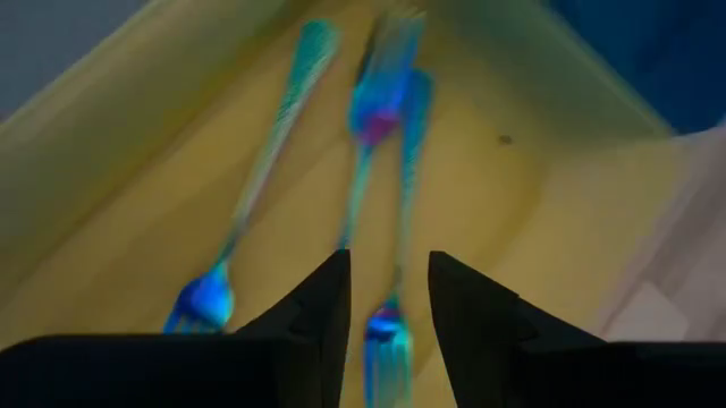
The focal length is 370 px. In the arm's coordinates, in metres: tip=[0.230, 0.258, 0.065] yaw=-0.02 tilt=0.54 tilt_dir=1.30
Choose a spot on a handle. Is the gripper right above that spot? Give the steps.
Handle: pixel (315, 44)
Going straight down, the gripper lands at: (363, 271)
Error right in the picture ≈ -0.027 m
Error up in the picture ≈ 0.114 m
Picture right, in the arm's axes = (cos(yaw), sin(yaw)) = (cos(-0.02), sin(-0.02)) = (1.000, -0.020)
Picture up, in the arm's axes = (-sin(yaw), cos(yaw)) = (0.020, 1.000)
Move = error right × picture right + error up × picture up = -0.027 × (1.000, -0.020) + 0.114 × (0.020, 1.000) = (-0.025, 0.115) m
Target = tip + move = (0.230, 0.258) + (-0.025, 0.115) = (0.205, 0.373) m
Distance to move = √((-0.025)² + 0.115²) = 0.118 m
Lined up (within 0.02 m)? 0.118 ≥ 0.02, so no
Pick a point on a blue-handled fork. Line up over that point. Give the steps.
Blue-handled fork: pixel (200, 315)
Going straight down, the gripper lands at: (363, 271)
Error right in the picture ≈ -0.076 m
Error up in the picture ≈ -0.020 m
Picture right, in the arm's axes = (cos(yaw), sin(yaw)) = (cos(-0.02), sin(-0.02)) = (1.000, -0.020)
Picture up, in the arm's axes = (-sin(yaw), cos(yaw)) = (0.020, 1.000)
Move = error right × picture right + error up × picture up = -0.076 × (1.000, -0.020) + (-0.020) × (0.020, 1.000) = (-0.076, -0.018) m
Target = tip + move = (0.230, 0.258) + (-0.076, -0.018) = (0.154, 0.240) m
Distance to move = √((-0.076)² + (-0.018)²) = 0.078 m
Lined up already (within 0.02 m)? 0.078 ≥ 0.02, so no
